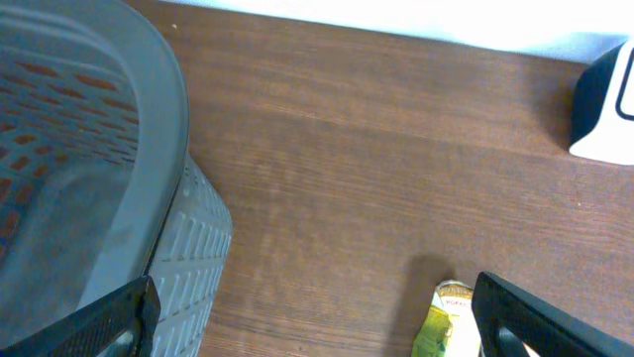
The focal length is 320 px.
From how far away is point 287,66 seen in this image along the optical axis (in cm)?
44.9

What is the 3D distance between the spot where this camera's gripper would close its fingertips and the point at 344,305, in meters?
0.297

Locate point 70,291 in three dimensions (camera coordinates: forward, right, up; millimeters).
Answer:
(352, -274, -123)

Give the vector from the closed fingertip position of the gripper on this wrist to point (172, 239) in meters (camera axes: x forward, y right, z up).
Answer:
(0.092, -0.084, -0.001)

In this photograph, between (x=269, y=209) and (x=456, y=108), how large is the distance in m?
0.280

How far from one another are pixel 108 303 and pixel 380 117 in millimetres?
393

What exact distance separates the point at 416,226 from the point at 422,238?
0.016 metres

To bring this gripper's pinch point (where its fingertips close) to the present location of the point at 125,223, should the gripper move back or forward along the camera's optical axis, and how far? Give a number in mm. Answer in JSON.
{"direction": "forward", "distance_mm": 26}

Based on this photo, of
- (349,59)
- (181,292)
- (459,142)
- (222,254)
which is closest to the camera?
(181,292)

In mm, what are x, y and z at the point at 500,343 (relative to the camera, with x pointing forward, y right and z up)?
(82, 47, -42)

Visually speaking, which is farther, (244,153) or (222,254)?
(244,153)

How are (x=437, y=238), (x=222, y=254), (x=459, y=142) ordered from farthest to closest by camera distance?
(x=459, y=142)
(x=437, y=238)
(x=222, y=254)

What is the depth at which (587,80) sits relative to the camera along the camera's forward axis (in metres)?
0.410

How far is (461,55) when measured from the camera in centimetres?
45.0

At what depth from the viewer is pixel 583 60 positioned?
0.441 meters

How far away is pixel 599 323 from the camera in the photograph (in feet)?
1.184

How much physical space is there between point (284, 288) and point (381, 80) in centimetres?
29.8

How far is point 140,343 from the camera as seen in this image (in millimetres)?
87

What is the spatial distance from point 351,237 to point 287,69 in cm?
24.4

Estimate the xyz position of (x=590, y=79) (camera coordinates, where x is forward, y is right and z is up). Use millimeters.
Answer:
(406, 348, 127)

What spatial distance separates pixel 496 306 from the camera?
8.4 cm

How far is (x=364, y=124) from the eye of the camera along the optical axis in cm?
42.5

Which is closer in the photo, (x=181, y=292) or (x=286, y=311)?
(x=181, y=292)

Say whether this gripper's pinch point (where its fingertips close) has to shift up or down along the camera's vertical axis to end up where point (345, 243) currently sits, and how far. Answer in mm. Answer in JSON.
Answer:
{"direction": "down", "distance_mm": 43}

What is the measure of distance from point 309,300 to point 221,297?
103mm

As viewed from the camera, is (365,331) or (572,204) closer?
(365,331)

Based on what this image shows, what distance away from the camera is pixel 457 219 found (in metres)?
0.392
